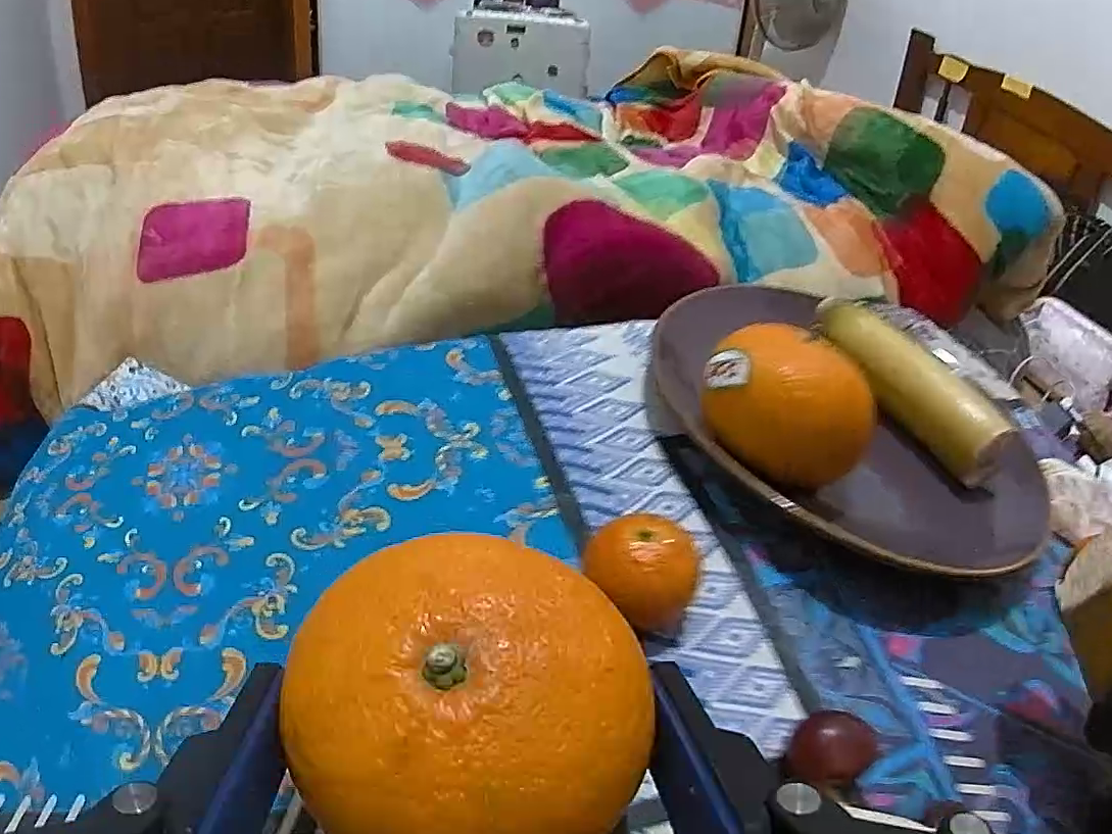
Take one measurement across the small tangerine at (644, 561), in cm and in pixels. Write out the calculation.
True span ~ 3.2 cm
Edges: (609, 522), (687, 608)
Span in the image = sqrt((687 - 609)**2 + (608 - 522)**2) = 116 px
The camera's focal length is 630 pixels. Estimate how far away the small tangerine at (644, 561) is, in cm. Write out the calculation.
Distance from the camera = focal length * true span / span in the image = 630 * 3.2 / 116 = 17.4 cm
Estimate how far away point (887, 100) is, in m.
1.177
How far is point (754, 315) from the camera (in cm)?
27.7
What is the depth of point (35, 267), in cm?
41.8
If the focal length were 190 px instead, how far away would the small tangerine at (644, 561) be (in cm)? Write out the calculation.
Distance from the camera = focal length * true span / span in the image = 190 * 3.2 / 116 = 5.2 cm
